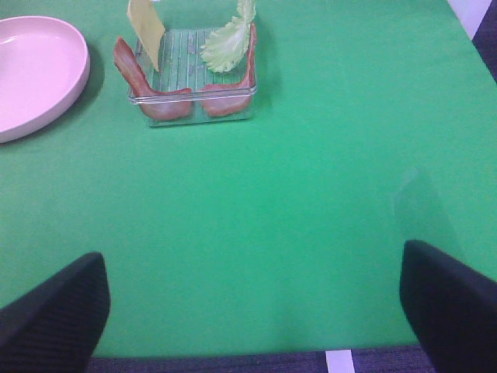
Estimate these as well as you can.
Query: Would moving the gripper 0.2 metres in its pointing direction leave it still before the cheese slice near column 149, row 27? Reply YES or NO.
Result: YES.
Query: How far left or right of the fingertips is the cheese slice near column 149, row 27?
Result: Left: 11.4 centimetres.
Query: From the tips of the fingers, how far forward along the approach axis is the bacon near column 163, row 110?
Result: About 31.5 centimetres.
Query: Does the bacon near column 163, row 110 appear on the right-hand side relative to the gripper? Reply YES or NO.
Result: NO.
